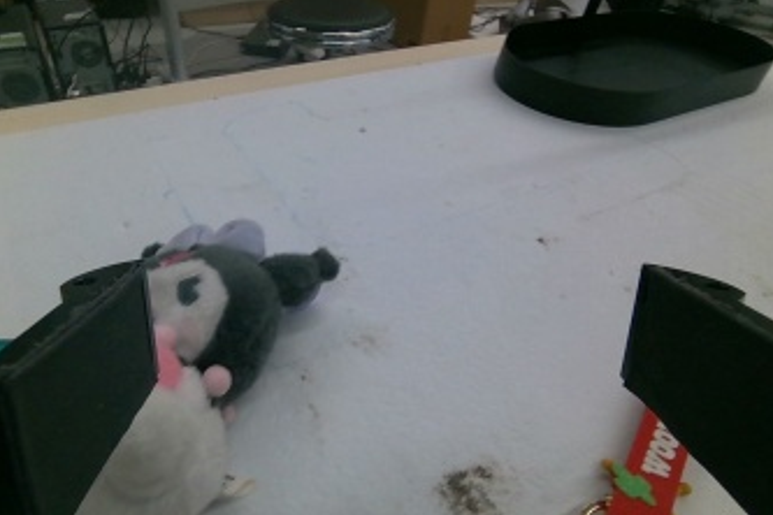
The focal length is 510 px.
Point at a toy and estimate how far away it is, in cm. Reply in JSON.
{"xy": [224, 288], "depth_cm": 16.9}
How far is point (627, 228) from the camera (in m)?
0.298
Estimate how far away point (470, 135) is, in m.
0.374
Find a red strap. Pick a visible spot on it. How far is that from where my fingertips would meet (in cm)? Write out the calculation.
Where the fingertips would meet: at (382, 288), depth ≈ 11.4 cm
Red strap: at (648, 479), depth ≈ 16.8 cm
Ahead = object depth − fingertip depth = 16.8 − 11.4 = 5.4 cm
Right of the fingertips ≈ 9.5 cm
Down from the fingertips ≈ 6.8 cm
Straight-line distance = √(ahead² + right² + down²) = √(5.4² + 9.5² + 6.8²) = 12.9 cm
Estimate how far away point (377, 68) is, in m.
0.517
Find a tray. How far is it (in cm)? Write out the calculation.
Position in the image: (627, 68)
Edges: (495, 68), (769, 68)
Size in the image = 769 − 495 = 274 px
Real size ≈ 25.0 cm
Depth = focal length × real size ÷ size in the image = 510 × 25.0 ÷ 274 = 46.5 cm
